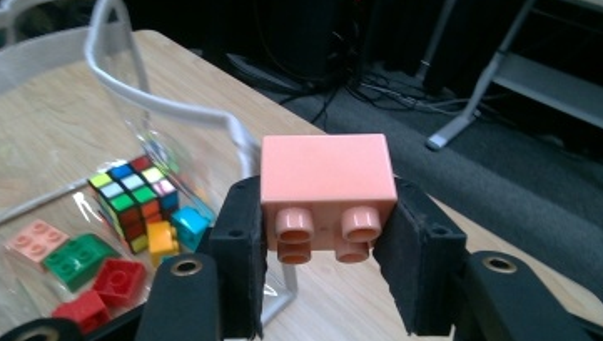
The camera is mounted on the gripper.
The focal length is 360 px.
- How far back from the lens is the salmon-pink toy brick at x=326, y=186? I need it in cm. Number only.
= 8.6
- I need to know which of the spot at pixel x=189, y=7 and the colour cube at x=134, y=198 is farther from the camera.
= spot at pixel x=189, y=7
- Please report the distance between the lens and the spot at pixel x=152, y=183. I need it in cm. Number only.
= 31.9
